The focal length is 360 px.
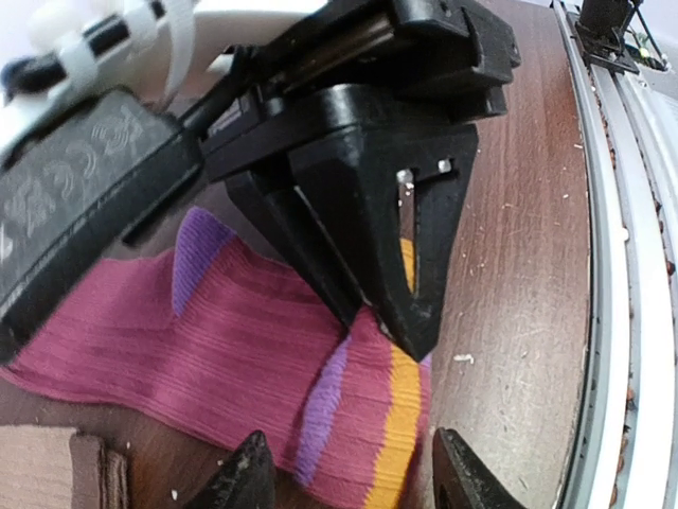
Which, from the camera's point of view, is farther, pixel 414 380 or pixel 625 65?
pixel 625 65

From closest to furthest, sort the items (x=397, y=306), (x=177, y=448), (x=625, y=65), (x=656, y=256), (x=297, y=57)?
(x=297, y=57) < (x=397, y=306) < (x=177, y=448) < (x=656, y=256) < (x=625, y=65)

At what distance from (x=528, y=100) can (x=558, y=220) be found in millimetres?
127

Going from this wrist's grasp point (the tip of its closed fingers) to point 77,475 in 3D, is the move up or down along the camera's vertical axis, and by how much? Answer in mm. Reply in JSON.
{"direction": "down", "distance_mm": 32}

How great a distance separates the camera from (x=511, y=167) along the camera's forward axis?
0.628 feet

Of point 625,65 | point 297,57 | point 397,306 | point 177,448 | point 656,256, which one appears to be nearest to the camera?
point 297,57

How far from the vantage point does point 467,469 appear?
69mm

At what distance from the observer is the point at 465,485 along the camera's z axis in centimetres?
6.3

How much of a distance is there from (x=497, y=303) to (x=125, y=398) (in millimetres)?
169

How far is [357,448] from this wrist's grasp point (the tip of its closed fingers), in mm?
3

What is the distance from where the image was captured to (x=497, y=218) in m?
0.17

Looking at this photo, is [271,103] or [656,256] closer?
[271,103]

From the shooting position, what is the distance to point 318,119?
0.226ft

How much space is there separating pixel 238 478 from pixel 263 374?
6.2 centimetres

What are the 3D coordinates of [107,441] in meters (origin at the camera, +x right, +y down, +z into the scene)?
(-0.108, 0.079, 0.121)

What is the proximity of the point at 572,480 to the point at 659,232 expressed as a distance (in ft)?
0.49

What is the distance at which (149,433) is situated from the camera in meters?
0.12

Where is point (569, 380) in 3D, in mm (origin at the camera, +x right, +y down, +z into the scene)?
(90, 47, 122)

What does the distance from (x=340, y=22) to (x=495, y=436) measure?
0.446 ft

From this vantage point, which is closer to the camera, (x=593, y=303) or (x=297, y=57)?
(x=297, y=57)

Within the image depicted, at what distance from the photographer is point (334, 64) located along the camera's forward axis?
2.65 inches

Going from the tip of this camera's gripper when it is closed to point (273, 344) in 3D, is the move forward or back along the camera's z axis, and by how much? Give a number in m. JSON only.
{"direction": "forward", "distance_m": 0.042}

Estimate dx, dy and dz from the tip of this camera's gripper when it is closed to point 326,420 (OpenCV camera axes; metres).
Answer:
(-0.007, -0.007, 0.003)

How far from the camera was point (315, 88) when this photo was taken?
0.258ft

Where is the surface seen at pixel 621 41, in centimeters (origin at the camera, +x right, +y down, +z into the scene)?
(31.7, -26.0, 27.4)

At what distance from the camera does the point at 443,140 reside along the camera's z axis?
0.304 ft

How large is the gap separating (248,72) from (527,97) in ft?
0.80
